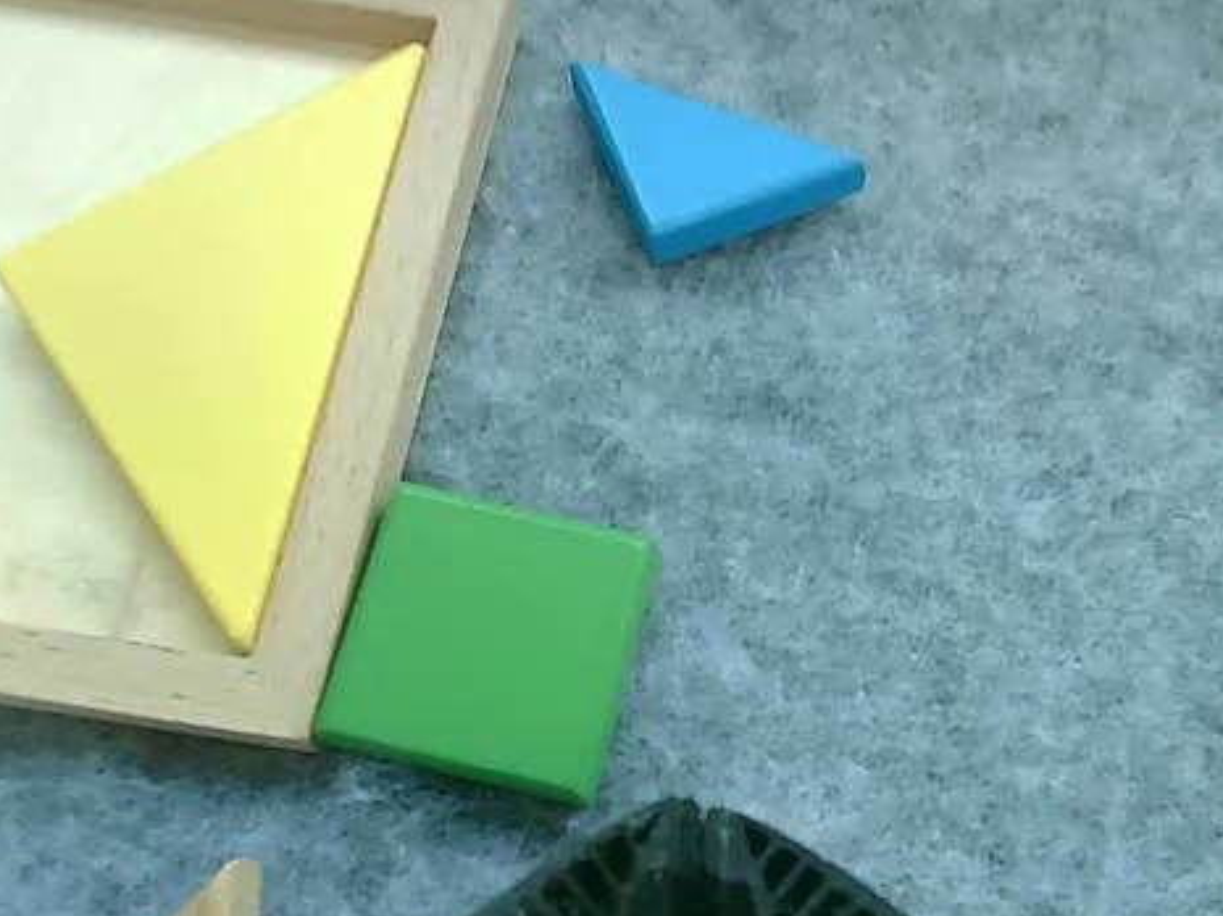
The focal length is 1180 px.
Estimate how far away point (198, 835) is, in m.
0.15
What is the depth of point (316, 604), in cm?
15.2
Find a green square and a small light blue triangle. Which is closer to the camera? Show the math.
Green square: at (490, 635), depth ≈ 15.1 cm
Small light blue triangle: at (711, 161), depth ≈ 17.5 cm
Compare the depths: 15.1 < 17.5
Answer: green square
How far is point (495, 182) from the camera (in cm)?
18.3
